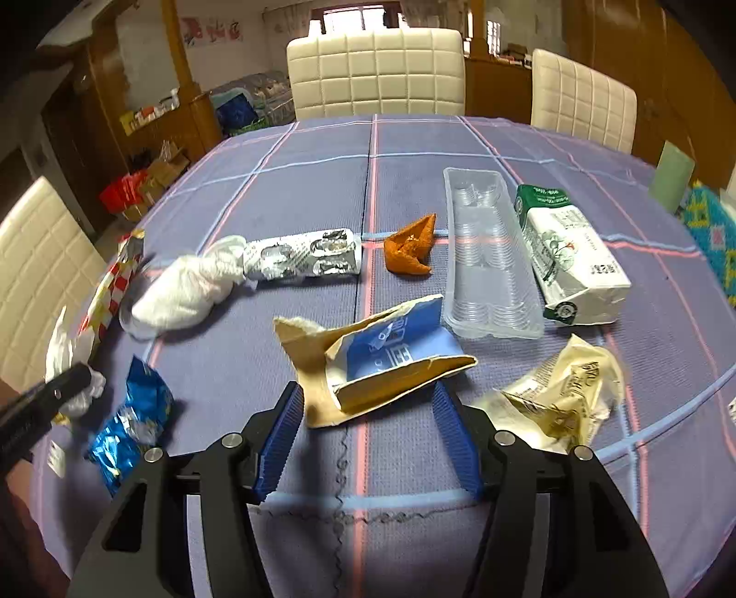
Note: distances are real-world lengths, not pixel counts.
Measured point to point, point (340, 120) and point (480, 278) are 17.0 inches apart.
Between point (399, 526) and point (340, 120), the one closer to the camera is point (399, 526).
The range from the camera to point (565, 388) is 3.8 inches.
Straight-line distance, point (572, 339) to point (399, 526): 4.6 inches.
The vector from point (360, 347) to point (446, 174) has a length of 8.2 inches.
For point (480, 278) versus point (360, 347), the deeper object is point (480, 278).
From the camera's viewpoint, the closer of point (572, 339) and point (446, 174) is point (572, 339).
